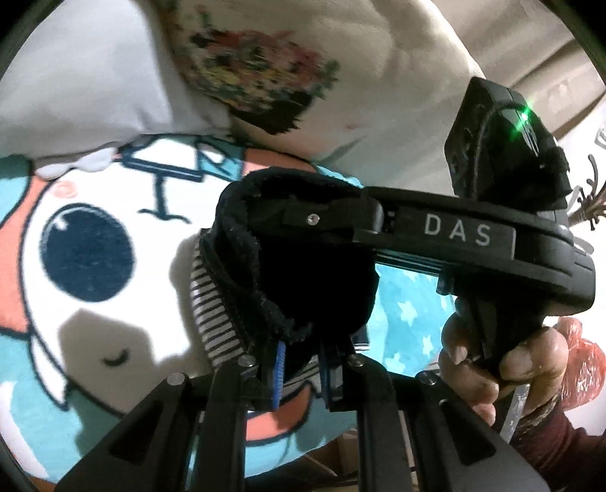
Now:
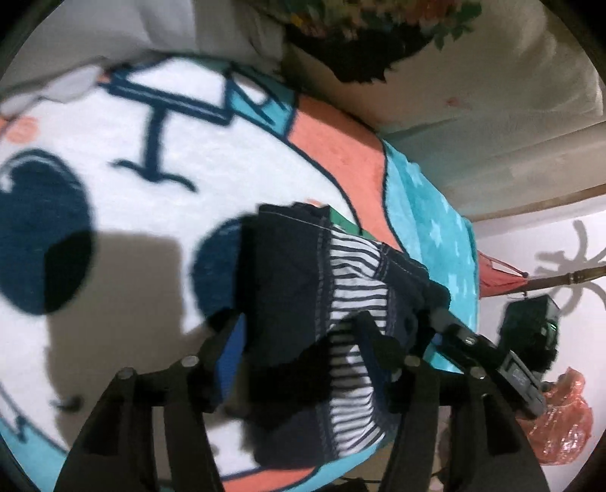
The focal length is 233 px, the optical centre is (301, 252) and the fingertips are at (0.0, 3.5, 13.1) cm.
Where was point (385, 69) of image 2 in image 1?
[293, 121]
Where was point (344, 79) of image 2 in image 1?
[272, 133]
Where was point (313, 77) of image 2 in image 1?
[253, 135]
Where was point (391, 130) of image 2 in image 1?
[320, 158]
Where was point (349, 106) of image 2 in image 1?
[283, 148]
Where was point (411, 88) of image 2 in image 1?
[317, 127]
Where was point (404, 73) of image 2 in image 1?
[308, 119]
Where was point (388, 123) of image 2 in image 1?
[316, 153]
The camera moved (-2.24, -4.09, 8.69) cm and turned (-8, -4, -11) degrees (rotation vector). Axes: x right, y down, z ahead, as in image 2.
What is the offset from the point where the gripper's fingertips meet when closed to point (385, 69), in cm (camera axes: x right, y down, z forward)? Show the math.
In image 1: (293, 121)
Lens distortion: too large to triangulate
Depth ≈ 12.7 cm
Right of the camera ≈ 6.4 cm
Down from the camera ≈ -13.9 cm
Offset = (right, down, depth) - fingertips = (6.4, -13.9, 12.7) - (0.0, 3.5, 13.1) = (6.4, -17.4, -0.4) cm
Would the fingertips close on that exact spot? no
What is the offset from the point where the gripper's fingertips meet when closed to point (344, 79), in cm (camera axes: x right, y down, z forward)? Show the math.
In image 1: (272, 133)
Lens distortion: too large to triangulate
Depth ≈ 15.8 cm
Right of the camera ≈ 3.7 cm
Down from the camera ≈ -15.0 cm
Offset = (right, down, depth) - fingertips = (3.7, -15.0, 15.8) - (0.0, 3.5, 13.1) = (3.7, -18.5, 2.7) cm
Would the fingertips close on that exact spot? no
